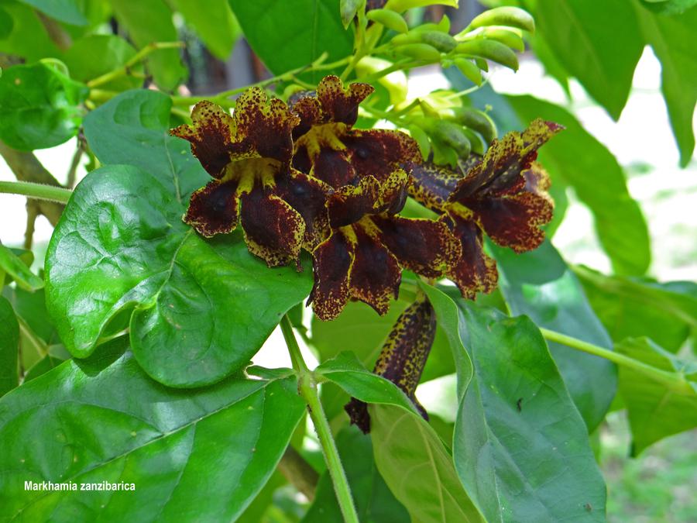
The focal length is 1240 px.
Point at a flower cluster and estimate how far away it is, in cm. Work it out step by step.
Pixel: (357, 194)
Opposite edges: (171, 132), (540, 231)
Apparent span = sqrt((540 - 171)^2 + (231 - 132)^2) = 382 px
Actual span: about 10.6 cm
Distance = focal length * actual span / apparent span = 1240 * 10.6 / 382 = 34.4 cm
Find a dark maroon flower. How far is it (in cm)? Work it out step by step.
Pixel: (490, 201)
Opposite edges: (448, 276), (537, 119)
Apparent span = sqrt((537 - 448)^2 + (276 - 119)^2) = 180 px
Actual span: about 5.3 cm
Distance = focal length * actual span / apparent span = 1240 * 5.3 / 180 = 36.5 cm
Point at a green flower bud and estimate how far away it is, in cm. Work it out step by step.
Pixel: (504, 18)
Opposite edges: (474, 18), (533, 19)
Apparent span = sqrt((533 - 474)^2 + (19 - 18)^2) = 59 px
Actual span: about 1.8 cm
Distance = focal length * actual span / apparent span = 1240 * 1.8 / 59 = 37.8 cm
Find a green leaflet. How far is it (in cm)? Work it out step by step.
Pixel: (157, 258)
Opposite edges: (85, 123), (222, 376)
Apparent span = sqrt((222 - 85)^2 + (376 - 123)^2) = 288 px
Actual span: about 7.6 cm
Distance = focal length * actual span / apparent span = 1240 * 7.6 / 288 = 32.7 cm
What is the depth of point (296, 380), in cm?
34.1
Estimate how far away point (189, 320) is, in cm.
32.2
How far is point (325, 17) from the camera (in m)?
0.43
